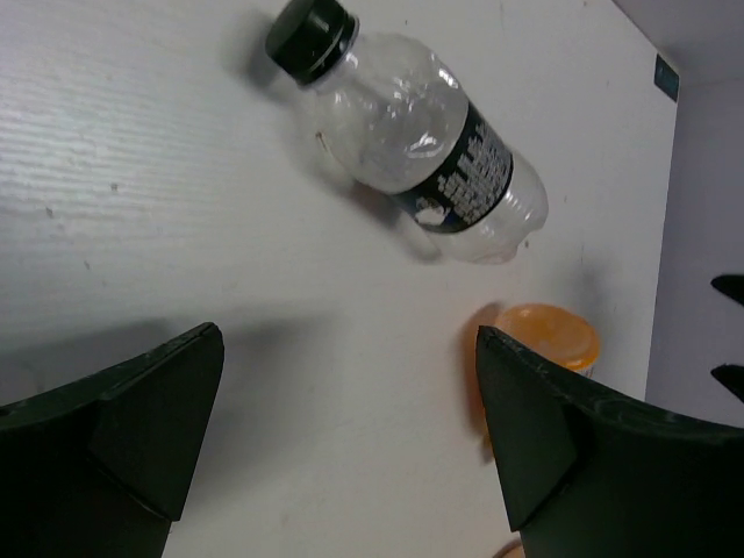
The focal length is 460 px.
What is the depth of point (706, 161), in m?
0.623
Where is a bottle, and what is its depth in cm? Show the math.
Pixel: (399, 122)
Edges: (351, 175), (455, 79)
Size in the image = √((455 - 351)² + (175 - 79)²) = 142 px
Actual size ≈ 5.6 cm
Depth = focal length × actual size / size in the image = 460 × 5.6 / 142 = 18.1 cm
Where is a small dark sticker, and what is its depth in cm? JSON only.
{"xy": [665, 76], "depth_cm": 53.8}
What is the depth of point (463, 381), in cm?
30.9
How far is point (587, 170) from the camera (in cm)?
41.2
